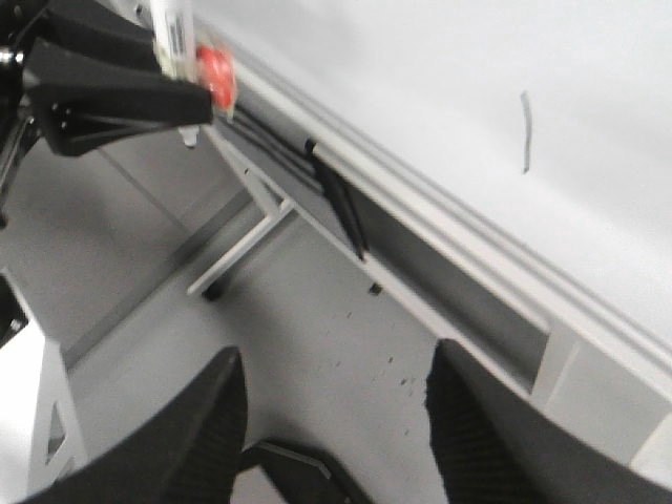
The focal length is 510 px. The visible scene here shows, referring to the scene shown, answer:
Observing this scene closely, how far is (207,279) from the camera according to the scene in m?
1.364

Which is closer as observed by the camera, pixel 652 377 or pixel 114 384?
pixel 652 377

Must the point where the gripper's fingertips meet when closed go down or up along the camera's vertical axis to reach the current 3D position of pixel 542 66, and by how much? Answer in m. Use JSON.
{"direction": "up", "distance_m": 0.098}

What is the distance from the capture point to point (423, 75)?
264 mm

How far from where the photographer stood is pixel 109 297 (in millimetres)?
1313

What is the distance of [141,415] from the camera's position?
1286mm

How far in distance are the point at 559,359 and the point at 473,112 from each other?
27.2 cm

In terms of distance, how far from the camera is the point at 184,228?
131.9cm

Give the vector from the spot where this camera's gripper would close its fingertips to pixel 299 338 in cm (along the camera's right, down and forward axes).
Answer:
(-10.1, 20.8, 114.9)

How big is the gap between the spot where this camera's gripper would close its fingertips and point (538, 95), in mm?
153

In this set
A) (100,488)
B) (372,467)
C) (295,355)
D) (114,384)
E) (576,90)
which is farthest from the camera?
(114,384)

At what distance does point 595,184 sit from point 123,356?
137.8 centimetres

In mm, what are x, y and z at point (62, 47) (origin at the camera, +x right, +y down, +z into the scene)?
(-118, -82, 220)

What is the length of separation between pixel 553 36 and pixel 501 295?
0.907 feet

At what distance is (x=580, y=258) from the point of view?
279 millimetres

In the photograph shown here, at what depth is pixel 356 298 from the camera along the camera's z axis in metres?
1.274

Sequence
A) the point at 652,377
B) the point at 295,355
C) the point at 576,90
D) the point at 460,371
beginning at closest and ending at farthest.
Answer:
the point at 460,371 < the point at 576,90 < the point at 652,377 < the point at 295,355

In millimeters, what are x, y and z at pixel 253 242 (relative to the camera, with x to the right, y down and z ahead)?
(-232, 2, 1372)

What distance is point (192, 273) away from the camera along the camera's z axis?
1422mm

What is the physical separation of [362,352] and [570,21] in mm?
1086

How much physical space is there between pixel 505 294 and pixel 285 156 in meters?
0.335

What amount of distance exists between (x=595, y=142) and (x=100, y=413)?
4.603 feet

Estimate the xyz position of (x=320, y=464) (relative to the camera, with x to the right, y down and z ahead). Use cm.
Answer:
(-4.1, 47.3, 109.4)

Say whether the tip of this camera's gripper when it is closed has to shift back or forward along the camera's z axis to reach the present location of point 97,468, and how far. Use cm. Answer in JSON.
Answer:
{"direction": "back", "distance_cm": 4.8}

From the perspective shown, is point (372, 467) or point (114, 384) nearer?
point (372, 467)

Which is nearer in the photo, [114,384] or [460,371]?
[460,371]

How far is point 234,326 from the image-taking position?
133.1 cm
